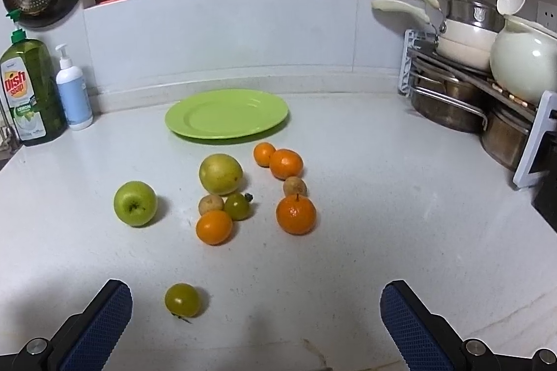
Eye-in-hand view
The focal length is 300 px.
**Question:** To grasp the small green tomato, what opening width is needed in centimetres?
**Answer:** 3.3

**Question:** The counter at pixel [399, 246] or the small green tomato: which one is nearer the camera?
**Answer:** small green tomato

